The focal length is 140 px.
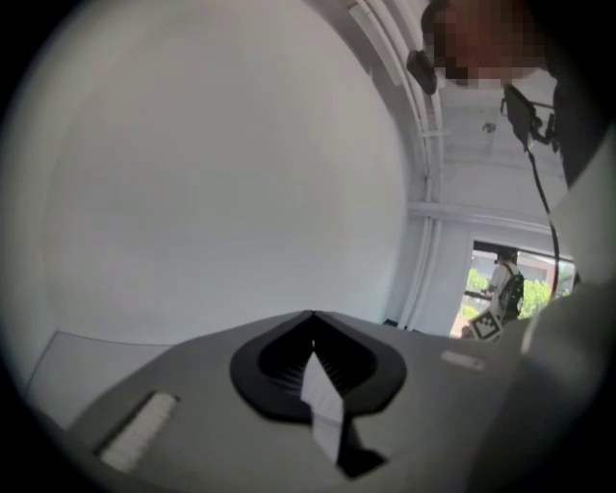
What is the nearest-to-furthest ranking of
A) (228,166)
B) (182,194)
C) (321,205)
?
(182,194) < (228,166) < (321,205)

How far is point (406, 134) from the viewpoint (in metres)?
1.288

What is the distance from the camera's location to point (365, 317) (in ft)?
3.713

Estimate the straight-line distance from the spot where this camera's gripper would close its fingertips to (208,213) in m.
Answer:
0.323

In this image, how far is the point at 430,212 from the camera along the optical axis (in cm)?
149.3

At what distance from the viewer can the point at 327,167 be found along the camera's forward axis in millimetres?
518

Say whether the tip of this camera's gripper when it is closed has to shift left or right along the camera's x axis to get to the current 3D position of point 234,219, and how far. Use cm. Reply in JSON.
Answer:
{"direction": "left", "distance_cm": 19.1}

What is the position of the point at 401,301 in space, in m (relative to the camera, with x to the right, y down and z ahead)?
(1.305, 0.795, 1.757)

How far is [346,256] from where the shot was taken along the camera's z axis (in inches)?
28.17

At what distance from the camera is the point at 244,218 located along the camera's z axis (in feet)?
1.154

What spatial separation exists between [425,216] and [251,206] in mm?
2116

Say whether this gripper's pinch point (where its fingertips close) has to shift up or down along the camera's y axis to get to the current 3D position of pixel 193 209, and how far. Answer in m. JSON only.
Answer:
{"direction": "up", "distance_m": 0.132}

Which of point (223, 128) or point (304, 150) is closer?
point (223, 128)

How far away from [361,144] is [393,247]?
1000mm

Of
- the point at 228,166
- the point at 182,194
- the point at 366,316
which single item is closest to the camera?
the point at 182,194

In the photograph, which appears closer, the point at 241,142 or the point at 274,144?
the point at 241,142

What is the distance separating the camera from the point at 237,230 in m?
0.344

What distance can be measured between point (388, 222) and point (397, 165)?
56.2 centimetres

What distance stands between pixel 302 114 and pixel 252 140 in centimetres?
22.5

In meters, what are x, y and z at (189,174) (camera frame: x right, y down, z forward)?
(-0.257, -0.152, 0.243)

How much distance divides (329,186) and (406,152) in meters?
1.542

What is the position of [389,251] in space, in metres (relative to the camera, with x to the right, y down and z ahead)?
(0.738, 0.061, 1.230)

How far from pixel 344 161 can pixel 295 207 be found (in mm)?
344

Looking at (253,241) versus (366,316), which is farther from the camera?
(366,316)

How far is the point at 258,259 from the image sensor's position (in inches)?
15.70

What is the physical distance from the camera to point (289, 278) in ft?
1.598

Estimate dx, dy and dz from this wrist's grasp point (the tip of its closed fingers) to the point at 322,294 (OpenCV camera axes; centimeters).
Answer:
(5.7, 17.0, 52.9)
